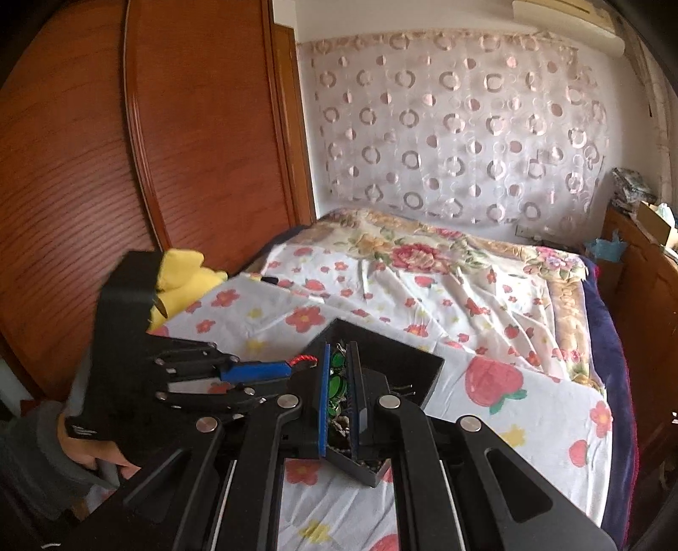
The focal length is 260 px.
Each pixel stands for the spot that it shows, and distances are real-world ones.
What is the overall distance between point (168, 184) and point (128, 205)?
15.9 cm

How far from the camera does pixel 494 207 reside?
1.593 meters

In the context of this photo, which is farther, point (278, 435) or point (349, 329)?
point (349, 329)

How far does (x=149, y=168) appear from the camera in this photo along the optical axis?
617 mm

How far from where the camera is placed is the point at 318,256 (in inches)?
40.41

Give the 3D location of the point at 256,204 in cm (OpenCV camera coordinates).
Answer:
(-36.7, -36.8, 109.7)

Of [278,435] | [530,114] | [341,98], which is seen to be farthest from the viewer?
[341,98]

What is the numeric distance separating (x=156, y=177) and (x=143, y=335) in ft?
2.784

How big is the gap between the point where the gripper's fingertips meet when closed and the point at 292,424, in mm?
60

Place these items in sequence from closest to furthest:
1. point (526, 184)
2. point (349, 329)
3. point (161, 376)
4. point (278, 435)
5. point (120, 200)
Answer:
1. point (278, 435)
2. point (161, 376)
3. point (349, 329)
4. point (120, 200)
5. point (526, 184)

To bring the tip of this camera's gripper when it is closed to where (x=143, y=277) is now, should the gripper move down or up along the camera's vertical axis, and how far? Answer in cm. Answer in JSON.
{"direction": "up", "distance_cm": 4.0}

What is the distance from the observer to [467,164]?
1.535 meters

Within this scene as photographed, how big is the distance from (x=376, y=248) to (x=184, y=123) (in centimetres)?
91.8

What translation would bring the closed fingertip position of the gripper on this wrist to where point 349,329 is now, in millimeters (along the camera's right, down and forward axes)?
(12, 11, 153)

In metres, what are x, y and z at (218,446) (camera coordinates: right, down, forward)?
(-0.033, 0.045, 0.057)

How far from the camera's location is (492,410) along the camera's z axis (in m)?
0.220

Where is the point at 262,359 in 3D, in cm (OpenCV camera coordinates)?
(-9.8, 9.5, 31.9)

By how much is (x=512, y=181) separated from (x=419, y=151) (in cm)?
71.6

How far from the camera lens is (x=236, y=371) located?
183mm

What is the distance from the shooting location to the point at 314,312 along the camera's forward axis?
388 millimetres

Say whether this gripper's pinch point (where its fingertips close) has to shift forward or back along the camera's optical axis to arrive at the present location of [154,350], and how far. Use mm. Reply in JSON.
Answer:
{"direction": "forward", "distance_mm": 33}

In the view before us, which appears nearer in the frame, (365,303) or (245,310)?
(245,310)

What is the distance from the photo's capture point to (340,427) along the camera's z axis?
0.195 meters

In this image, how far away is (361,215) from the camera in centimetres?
130.1

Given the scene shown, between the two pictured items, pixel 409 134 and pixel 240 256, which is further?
pixel 409 134

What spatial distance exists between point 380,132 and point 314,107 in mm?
622

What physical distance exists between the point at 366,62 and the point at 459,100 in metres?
0.741
